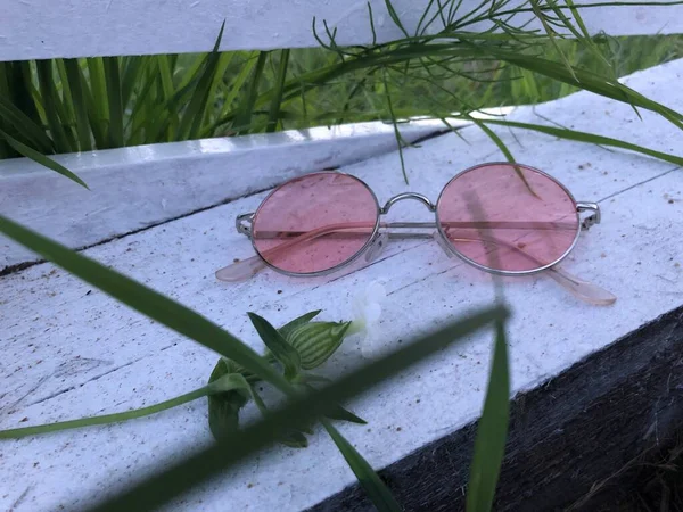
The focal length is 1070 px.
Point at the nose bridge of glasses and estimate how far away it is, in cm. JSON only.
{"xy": [408, 197], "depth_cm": 42.2}
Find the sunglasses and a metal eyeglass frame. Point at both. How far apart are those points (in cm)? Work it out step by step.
Sunglasses: pixel (462, 224), depth ≈ 40.7 cm
Metal eyeglass frame: pixel (438, 226), depth ≈ 40.7 cm
Offset across the image ≈ 0.9 cm
Depth offset = 40.7 − 40.7 = 0.0 cm
Straight-line distance = √(offset across the image² + depth offset²) = √(0.9² + 0.0²) = 0.9 cm
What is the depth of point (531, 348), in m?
0.361
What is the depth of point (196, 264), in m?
0.407
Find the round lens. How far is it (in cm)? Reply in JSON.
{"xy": [508, 217], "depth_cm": 41.6}
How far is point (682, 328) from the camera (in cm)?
38.2
